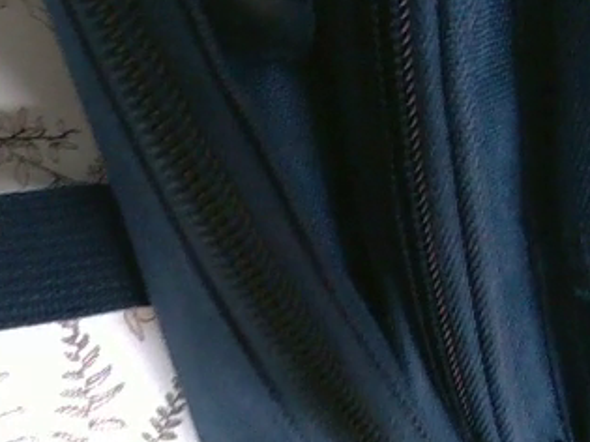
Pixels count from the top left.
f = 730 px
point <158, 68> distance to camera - 10.2 centimetres
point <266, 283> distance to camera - 11.3 centimetres
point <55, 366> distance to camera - 15.6 centimetres
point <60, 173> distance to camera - 15.2 centimetres
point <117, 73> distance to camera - 10.2 centimetres
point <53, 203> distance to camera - 14.5 centimetres
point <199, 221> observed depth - 10.9 centimetres
